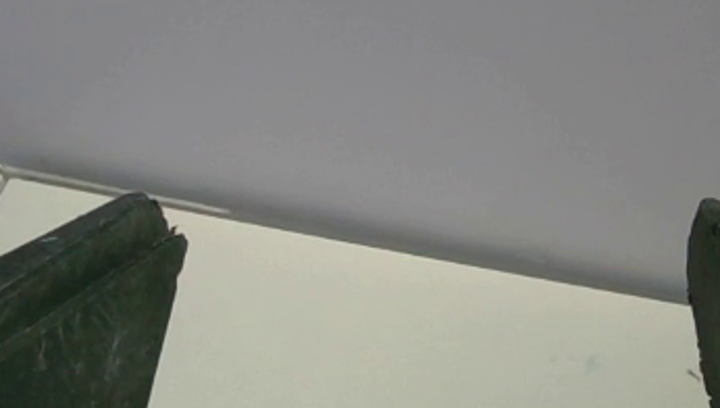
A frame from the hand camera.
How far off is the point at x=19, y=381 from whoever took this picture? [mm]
104 mm
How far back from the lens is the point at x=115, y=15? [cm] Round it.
59 cm
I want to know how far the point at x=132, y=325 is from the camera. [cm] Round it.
14 cm
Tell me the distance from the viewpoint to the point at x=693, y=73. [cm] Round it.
58 cm
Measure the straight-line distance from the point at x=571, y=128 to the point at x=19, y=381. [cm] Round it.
56 cm
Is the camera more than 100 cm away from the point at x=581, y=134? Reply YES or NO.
NO
